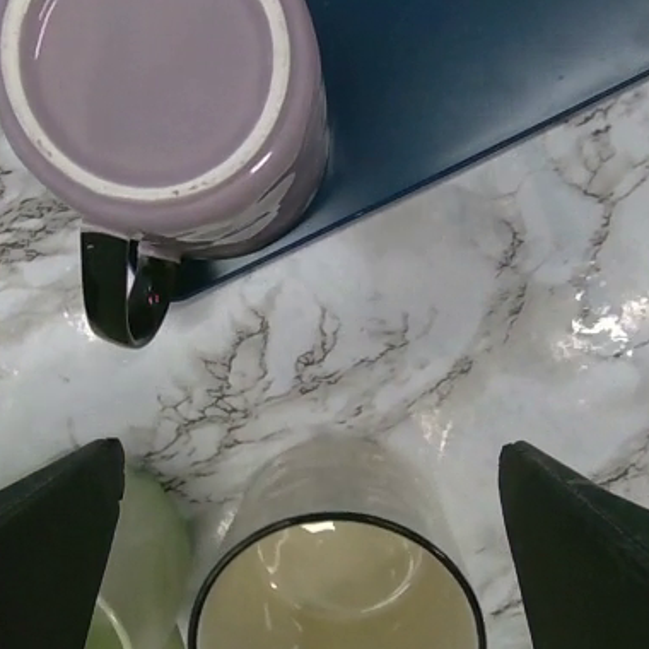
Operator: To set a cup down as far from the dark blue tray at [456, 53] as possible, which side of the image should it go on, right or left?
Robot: Left.
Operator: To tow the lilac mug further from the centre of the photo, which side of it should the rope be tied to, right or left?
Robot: Left.
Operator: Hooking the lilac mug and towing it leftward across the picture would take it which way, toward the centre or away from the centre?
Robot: Away from the centre.
